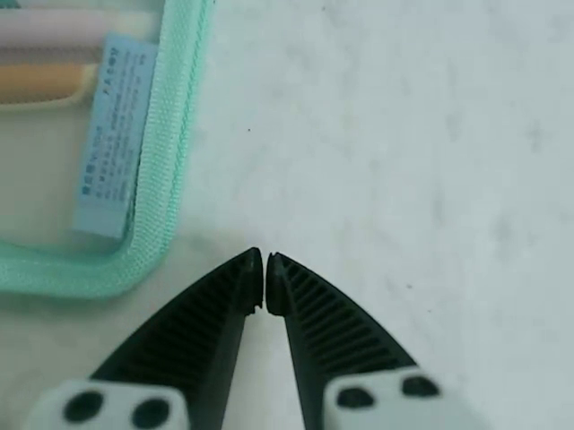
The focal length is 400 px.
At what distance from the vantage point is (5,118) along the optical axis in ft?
0.532

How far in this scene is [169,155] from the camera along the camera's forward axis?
0.151 m

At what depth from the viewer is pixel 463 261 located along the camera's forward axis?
170mm

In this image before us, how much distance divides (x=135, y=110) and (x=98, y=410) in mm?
112

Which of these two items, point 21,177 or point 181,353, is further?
point 21,177

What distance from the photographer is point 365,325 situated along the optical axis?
0.330ft

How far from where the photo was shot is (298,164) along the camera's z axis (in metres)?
0.171

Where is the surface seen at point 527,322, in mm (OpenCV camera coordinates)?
(97, 45, 170)

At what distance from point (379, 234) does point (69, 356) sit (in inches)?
5.13

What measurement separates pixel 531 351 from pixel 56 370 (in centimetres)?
18.9

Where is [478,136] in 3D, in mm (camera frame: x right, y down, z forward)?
(80, -35, 178)

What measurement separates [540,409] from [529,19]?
0.172 meters

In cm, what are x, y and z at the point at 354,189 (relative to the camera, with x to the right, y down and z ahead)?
(2.5, -1.1, 17.0)

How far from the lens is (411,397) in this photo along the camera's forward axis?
77mm

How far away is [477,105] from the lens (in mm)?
180

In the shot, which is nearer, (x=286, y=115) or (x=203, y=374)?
(x=203, y=374)

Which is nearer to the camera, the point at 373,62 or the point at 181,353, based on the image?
the point at 181,353

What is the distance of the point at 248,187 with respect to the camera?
0.547 feet

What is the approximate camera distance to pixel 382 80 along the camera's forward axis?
0.179m

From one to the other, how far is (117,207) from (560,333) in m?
0.184

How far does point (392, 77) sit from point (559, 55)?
0.078 metres
